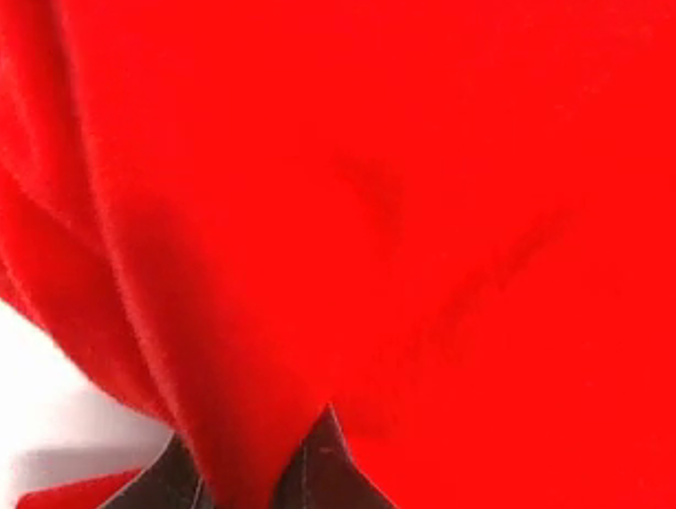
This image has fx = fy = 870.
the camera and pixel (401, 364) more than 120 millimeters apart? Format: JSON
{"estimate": true}
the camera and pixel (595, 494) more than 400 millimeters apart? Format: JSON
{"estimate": false}
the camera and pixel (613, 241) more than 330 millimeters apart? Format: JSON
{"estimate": false}
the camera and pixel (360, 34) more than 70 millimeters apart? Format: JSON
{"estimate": true}
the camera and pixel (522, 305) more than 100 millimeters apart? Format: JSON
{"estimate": true}
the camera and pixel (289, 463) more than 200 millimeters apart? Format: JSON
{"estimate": false}
